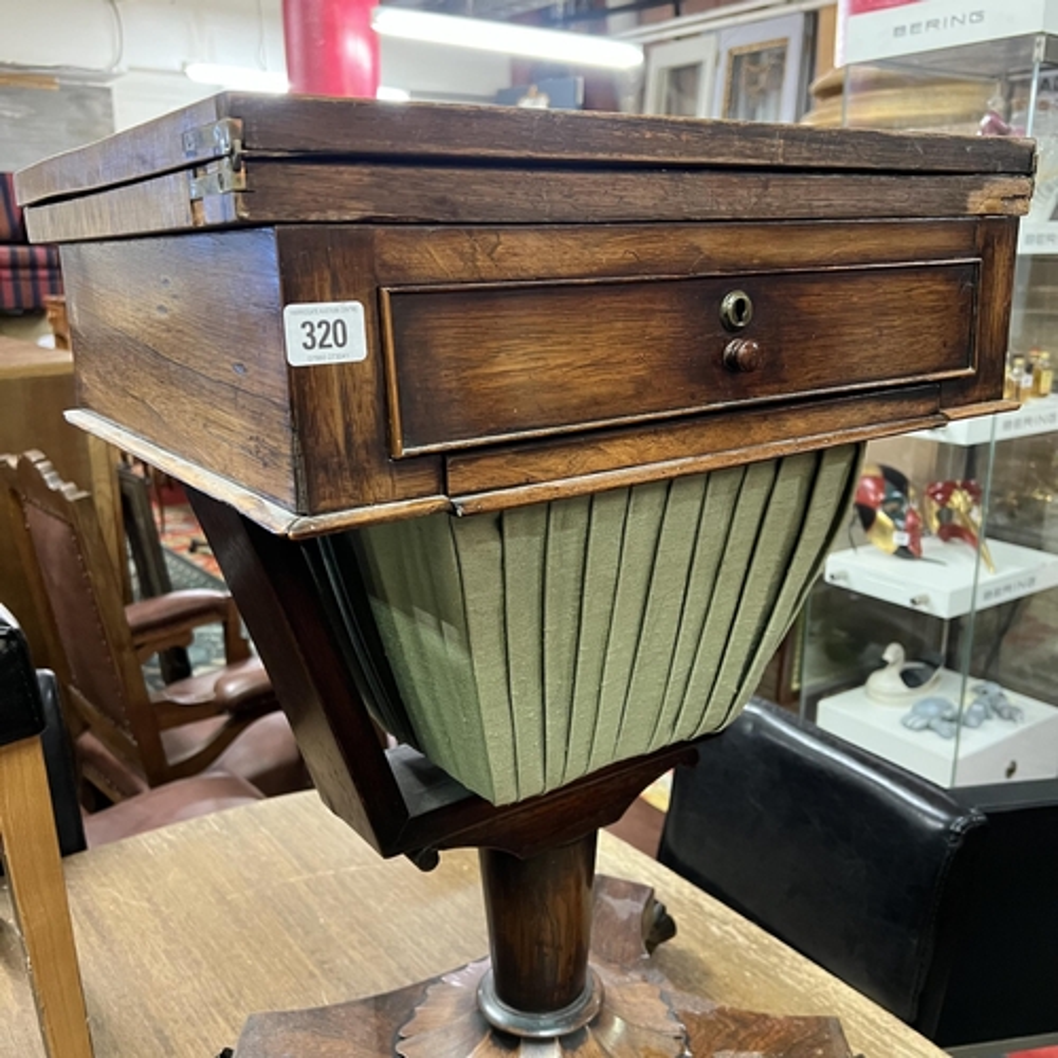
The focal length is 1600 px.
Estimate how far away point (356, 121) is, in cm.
86.5
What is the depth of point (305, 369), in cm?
88.0
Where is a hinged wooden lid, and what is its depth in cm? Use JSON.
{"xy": [500, 170], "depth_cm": 91.6}
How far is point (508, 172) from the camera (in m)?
0.919
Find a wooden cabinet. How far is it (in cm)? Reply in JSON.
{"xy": [519, 299], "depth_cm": 94.3}
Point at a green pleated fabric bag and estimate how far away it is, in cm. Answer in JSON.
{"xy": [597, 614], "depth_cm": 111.1}
